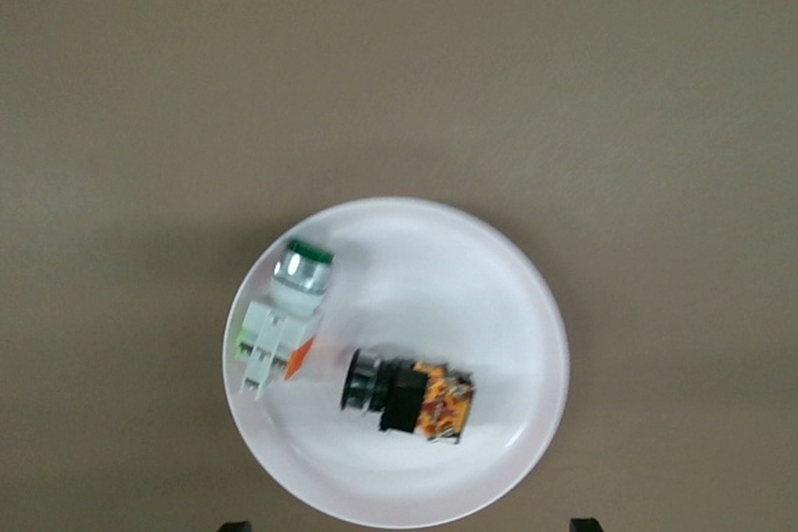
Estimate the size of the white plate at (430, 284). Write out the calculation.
Actual size ≈ 18.4 cm
Opposite edges: (223, 362), (567, 362)
Apparent size = 567 − 223 = 344 px
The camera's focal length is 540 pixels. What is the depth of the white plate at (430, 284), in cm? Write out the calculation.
Distance = focal length × actual size ÷ apparent size = 540 × 18.4 ÷ 344 = 28.9 cm
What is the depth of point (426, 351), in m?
0.301
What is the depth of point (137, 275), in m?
0.295
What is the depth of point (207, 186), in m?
0.283
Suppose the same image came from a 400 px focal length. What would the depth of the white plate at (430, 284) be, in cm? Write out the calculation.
Distance = focal length × actual size ÷ apparent size = 400 × 18.4 ÷ 344 = 21.4 cm
